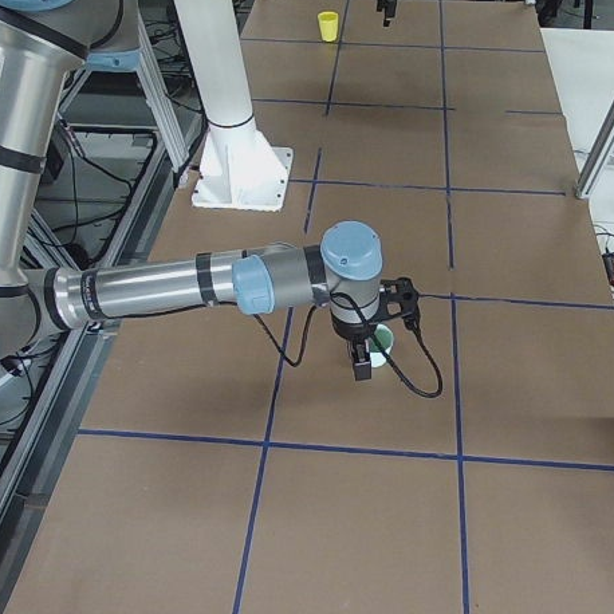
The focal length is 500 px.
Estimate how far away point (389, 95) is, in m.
1.738
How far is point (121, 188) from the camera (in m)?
2.504
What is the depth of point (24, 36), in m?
0.517
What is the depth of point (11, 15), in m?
0.503
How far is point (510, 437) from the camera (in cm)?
103.0
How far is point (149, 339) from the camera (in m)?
1.164
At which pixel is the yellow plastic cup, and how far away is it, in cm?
(327, 19), 189.4 cm
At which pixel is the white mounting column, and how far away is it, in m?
(236, 166), 1.359 m
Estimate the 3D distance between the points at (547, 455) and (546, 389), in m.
0.149
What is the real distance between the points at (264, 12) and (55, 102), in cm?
180.7
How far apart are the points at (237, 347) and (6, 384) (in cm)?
129.2
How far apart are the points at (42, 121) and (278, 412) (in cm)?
68.8
